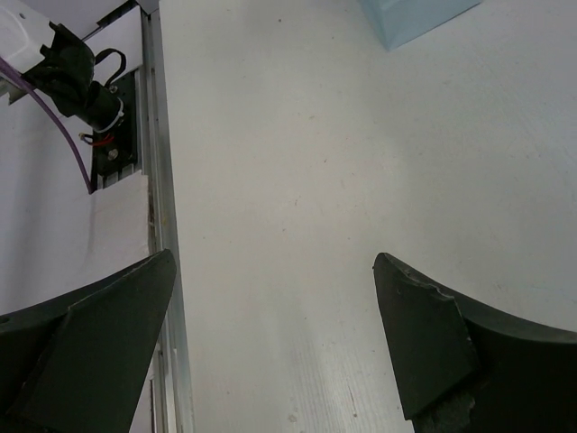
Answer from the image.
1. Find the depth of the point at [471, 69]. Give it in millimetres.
Approx. 366 millimeters.
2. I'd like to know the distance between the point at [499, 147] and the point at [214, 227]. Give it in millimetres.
Approx. 308 millimeters.
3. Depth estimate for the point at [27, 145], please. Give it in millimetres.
Approx. 684 millimeters.
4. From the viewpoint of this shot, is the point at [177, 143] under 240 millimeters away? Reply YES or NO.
NO.
